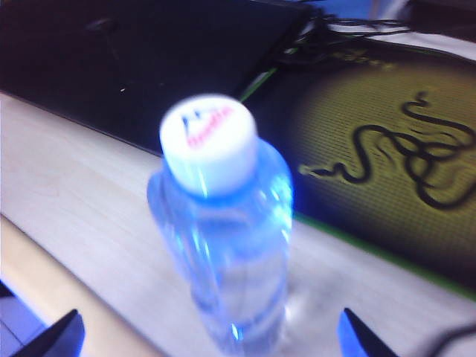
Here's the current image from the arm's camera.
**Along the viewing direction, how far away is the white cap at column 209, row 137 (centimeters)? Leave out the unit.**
10.5

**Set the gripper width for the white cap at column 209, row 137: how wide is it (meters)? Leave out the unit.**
0.030

